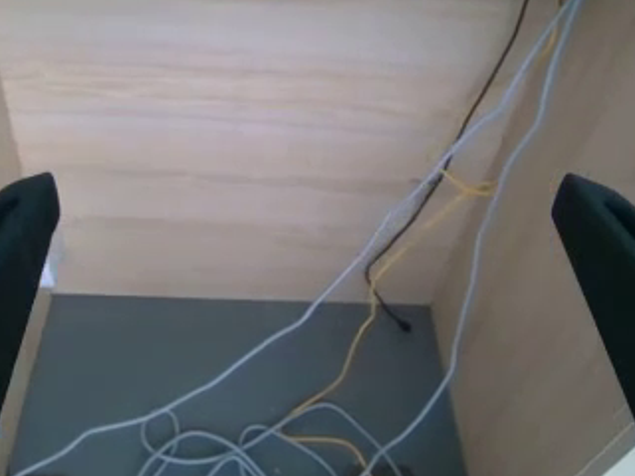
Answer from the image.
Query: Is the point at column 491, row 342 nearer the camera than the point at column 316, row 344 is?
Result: yep
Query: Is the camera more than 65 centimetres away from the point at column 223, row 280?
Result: yep
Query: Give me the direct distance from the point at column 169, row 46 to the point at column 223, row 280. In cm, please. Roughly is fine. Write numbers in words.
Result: forty-seven centimetres
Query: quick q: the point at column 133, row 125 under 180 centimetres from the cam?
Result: yep
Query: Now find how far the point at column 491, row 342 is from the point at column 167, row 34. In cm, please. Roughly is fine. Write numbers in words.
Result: sixty-four centimetres
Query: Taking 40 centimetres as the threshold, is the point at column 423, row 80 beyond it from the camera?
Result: yep
